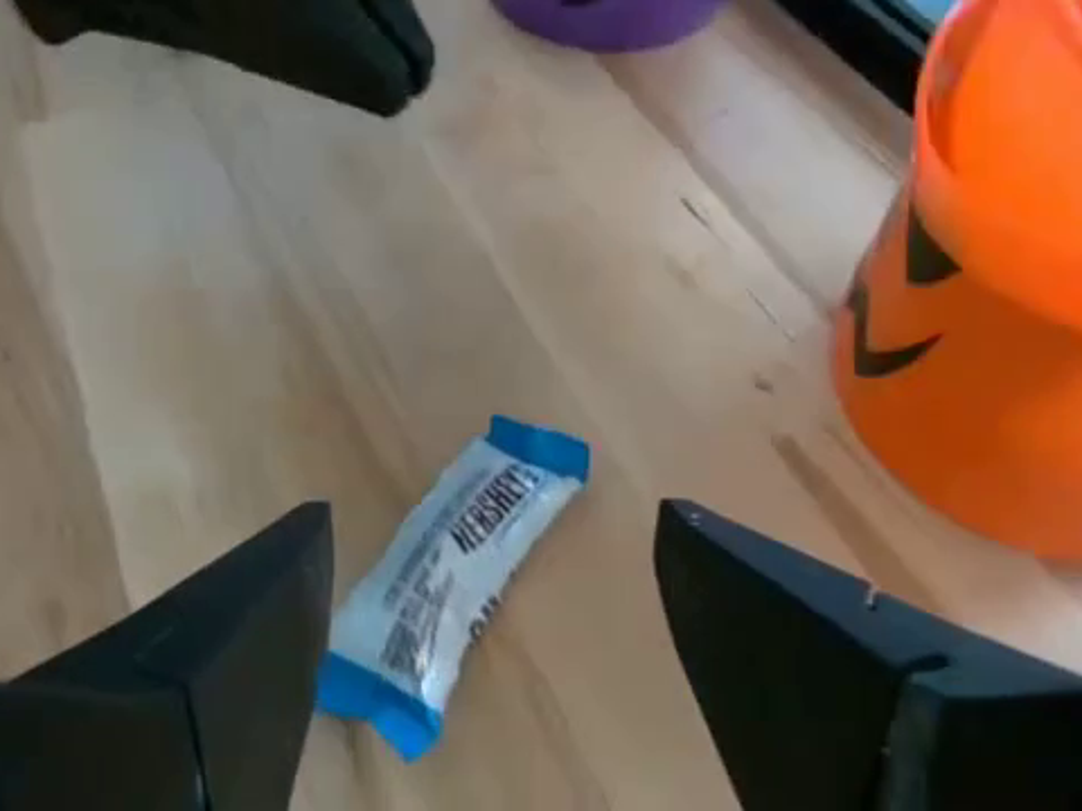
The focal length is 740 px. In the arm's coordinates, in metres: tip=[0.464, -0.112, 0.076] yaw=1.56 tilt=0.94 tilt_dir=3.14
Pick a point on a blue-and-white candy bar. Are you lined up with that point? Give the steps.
Blue-and-white candy bar: pixel (456, 573)
Spot straight below the gripper: (484, 669)
Offset right in the picture ≈ -0.007 m
Offset up in the picture ≈ 0.017 m
Picture right, in the arm's axes = (cos(yaw), sin(yaw)) = (cos(1.56), sin(1.56)) = (0.011, 1.000)
Picture up, in the arm's axes = (-sin(yaw), cos(yaw)) = (-1.000, 0.011)
Move = offset right × picture right + offset up × picture up = -0.007 × (0.011, 1.000) + 0.017 × (-1.000, 0.011) = (-0.017, -0.007) m
New position = tip + move = (0.464, -0.112) + (-0.017, -0.007) = (0.447, -0.119) m
Length of the move = √((-0.017)² + (-0.007)²) = 0.018 m
Lined up (within 0.02 m)? 0.018 < 0.02, so yes
